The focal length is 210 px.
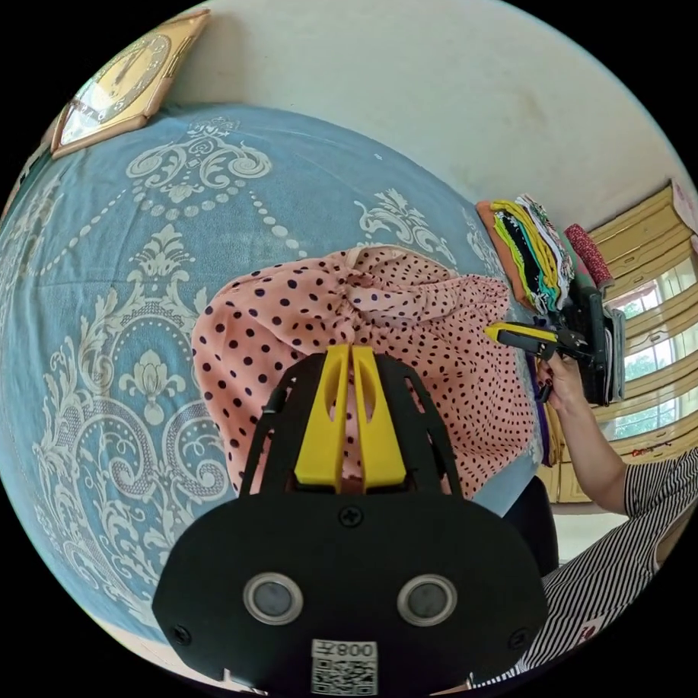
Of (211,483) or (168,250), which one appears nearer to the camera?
(211,483)

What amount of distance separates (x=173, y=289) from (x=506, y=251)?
104.8cm

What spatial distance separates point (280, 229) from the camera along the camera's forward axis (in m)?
0.27

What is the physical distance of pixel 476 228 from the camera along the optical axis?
70.3 centimetres

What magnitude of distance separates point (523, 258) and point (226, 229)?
974 mm

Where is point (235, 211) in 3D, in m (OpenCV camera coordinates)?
(-0.163, -0.199, 0.247)

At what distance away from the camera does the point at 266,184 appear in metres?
0.28

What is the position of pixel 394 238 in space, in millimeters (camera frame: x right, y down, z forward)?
(91, -221, 391)

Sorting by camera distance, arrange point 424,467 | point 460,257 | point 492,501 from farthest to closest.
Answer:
point 460,257 → point 492,501 → point 424,467

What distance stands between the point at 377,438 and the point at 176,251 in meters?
0.30

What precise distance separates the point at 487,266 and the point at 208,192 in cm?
79.4

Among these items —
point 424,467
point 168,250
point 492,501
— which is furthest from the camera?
point 492,501

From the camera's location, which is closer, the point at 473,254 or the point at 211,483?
the point at 211,483

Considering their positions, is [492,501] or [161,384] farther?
[492,501]

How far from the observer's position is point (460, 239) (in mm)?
568

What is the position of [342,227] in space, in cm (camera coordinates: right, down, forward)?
(-1.0, -20.8, 33.2)

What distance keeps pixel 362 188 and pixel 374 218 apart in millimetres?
95

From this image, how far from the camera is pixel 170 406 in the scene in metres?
0.16

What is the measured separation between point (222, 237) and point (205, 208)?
66mm

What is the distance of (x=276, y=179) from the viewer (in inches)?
11.64

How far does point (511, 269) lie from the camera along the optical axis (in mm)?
683

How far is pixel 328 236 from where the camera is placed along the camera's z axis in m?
0.31

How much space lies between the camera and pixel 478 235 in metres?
0.68
